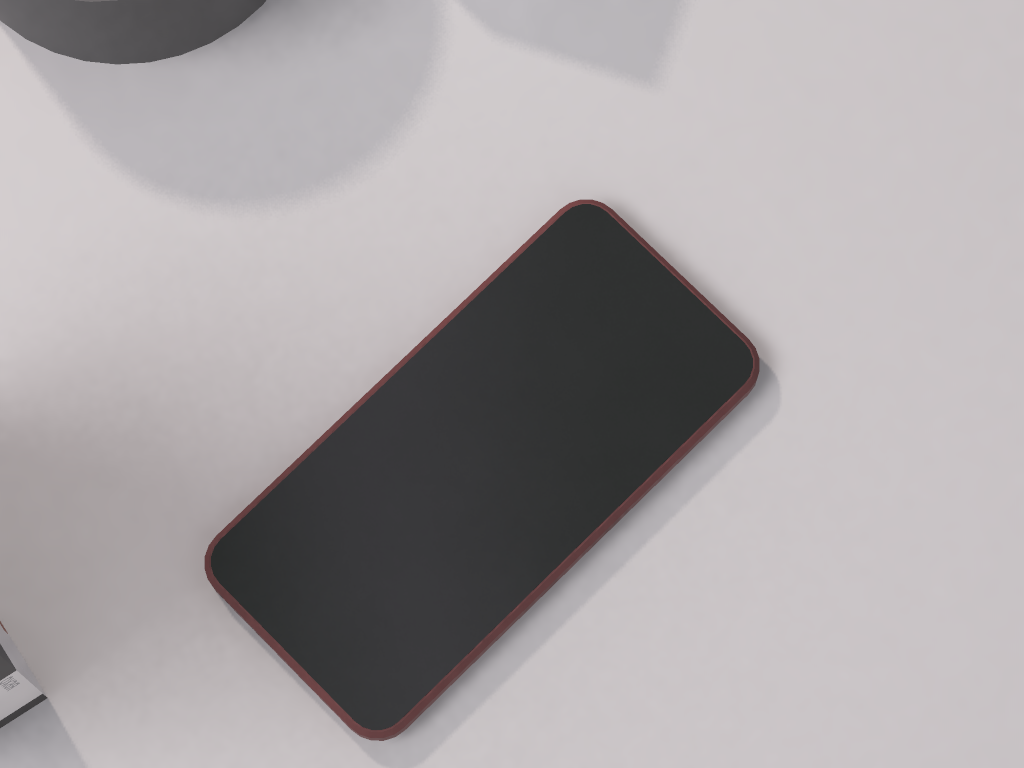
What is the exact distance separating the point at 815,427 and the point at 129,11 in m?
0.223

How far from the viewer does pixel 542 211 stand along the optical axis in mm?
849

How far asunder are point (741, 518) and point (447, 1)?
0.175 metres

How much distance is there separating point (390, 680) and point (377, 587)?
2.6cm

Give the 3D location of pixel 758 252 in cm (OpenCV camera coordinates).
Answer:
(7.0, -3.7, 84.5)

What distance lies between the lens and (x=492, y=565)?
0.815m

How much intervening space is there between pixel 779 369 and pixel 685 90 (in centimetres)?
8.7

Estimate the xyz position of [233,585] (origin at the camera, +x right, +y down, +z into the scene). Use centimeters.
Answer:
(-7.6, 5.5, 81.5)

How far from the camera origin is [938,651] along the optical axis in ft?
2.673

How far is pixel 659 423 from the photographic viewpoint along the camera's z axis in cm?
82.4

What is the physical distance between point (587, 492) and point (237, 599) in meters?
0.100

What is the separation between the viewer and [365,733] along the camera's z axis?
2.641ft

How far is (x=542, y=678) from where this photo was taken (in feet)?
2.674

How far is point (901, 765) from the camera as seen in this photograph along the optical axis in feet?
2.648

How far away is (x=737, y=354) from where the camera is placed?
0.829 m

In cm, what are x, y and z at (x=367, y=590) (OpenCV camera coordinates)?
(-4.0, 5.7, 81.4)

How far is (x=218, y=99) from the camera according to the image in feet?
2.822
